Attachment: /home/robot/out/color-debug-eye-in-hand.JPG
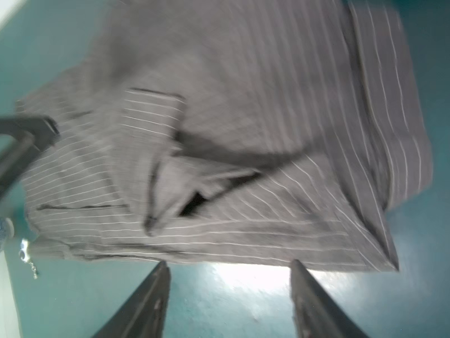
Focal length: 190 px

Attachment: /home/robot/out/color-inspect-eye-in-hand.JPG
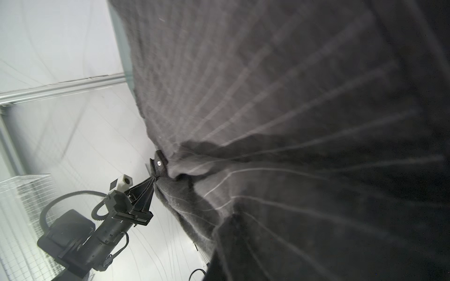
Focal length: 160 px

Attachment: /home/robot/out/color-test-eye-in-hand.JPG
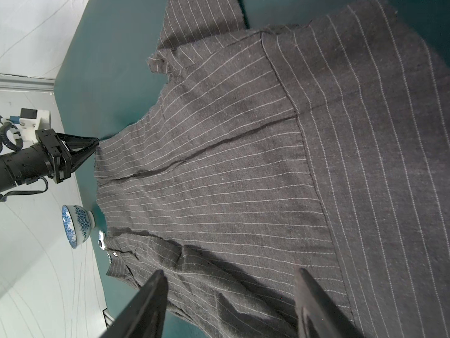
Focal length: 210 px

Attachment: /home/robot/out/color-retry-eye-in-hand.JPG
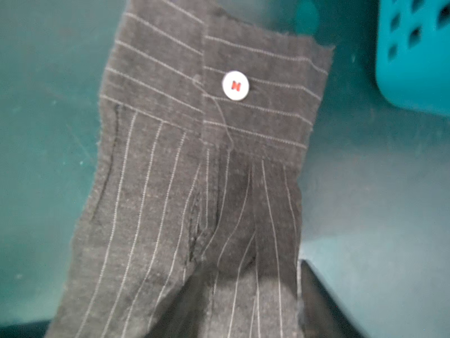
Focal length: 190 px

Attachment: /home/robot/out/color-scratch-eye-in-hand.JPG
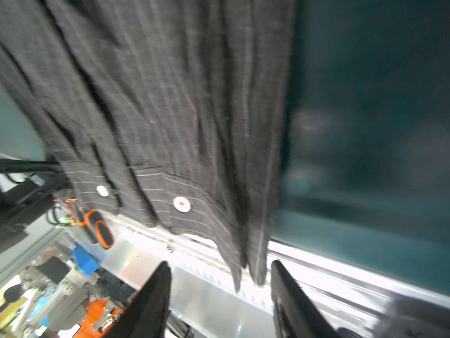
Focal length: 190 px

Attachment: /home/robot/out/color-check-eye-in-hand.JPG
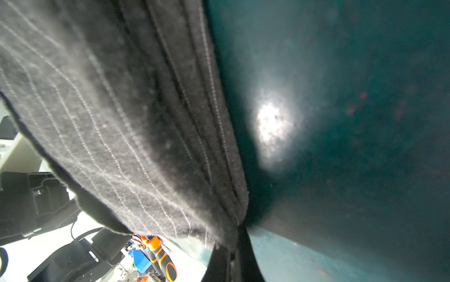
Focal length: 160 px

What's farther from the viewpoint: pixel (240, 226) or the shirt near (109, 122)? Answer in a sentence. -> As for pixel (240, 226) and the shirt near (109, 122), the farther away is pixel (240, 226).
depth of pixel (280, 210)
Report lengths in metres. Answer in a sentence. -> The distance between the camera and pixel (280, 210) comes out to 0.077 m.
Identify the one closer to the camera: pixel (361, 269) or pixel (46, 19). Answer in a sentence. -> Comparing how far pixel (361, 269) and pixel (46, 19) are from the camera, the nearer is pixel (46, 19).
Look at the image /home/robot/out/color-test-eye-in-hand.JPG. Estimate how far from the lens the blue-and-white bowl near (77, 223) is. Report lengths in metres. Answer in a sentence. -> From where the picture was taken, the blue-and-white bowl near (77, 223) is about 0.574 m away.
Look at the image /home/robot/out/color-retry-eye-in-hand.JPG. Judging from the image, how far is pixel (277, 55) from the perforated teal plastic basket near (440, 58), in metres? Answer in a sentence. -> The distance of pixel (277, 55) from the perforated teal plastic basket near (440, 58) is about 0.060 m.
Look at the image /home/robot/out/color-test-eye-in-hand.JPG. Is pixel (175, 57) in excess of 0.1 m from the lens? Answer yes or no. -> yes
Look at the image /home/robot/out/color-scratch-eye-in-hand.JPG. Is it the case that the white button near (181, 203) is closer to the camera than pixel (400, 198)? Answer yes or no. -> no
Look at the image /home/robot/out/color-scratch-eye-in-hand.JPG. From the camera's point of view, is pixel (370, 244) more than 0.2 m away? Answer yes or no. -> no
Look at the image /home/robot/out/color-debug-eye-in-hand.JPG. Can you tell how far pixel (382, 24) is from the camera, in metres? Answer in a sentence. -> Pixel (382, 24) is at a depth of 0.165 m.
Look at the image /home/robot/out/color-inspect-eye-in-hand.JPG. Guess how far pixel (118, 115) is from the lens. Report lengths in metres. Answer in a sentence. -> Pixel (118, 115) lies at roughly 0.686 m from the camera.
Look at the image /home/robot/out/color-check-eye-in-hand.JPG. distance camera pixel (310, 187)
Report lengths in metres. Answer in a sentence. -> In camera coordinates, pixel (310, 187) has a depth of 0.061 m.
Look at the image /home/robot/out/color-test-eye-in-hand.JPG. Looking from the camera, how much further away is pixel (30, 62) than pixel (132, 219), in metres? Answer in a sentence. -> Along the optical axis, pixel (30, 62) lies beyond pixel (132, 219) by 0.136 m.
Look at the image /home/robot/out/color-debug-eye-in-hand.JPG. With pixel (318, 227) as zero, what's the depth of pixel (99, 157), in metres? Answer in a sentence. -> Along the optical axis, pixel (99, 157) is offset behind pixel (318, 227) by 0.146 m.
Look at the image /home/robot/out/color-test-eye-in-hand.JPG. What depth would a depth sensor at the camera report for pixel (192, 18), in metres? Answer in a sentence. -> Pixel (192, 18) is at a depth of 0.244 m.
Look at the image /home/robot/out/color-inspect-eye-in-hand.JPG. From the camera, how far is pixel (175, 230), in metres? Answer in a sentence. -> Pixel (175, 230) sits 0.713 m from the camera.
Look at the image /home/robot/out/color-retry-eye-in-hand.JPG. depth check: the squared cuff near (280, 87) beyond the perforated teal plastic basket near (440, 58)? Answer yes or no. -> yes
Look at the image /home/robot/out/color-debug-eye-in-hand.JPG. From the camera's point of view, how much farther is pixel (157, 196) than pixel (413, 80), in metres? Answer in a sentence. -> The offset in depth of pixel (157, 196) relative to pixel (413, 80) is 0.084 m.
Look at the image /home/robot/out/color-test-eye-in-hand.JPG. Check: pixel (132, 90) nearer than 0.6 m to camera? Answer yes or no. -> yes
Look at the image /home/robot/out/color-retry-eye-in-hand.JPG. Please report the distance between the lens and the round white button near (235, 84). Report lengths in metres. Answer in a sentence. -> The estimated depth of the round white button near (235, 84) from the camera is 0.092 m.
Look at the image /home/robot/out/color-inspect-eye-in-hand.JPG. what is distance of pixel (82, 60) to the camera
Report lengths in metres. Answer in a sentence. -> In camera coordinates, pixel (82, 60) has a depth of 0.538 m.
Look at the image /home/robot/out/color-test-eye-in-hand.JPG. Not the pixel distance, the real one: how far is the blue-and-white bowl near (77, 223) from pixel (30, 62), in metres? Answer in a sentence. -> A string stretched from the blue-and-white bowl near (77, 223) to pixel (30, 62) would measure 0.445 m.
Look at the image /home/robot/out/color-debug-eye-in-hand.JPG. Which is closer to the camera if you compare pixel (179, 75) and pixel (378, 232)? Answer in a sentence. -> In the depth comparison of pixel (179, 75) and pixel (378, 232), the closer one is pixel (378, 232).
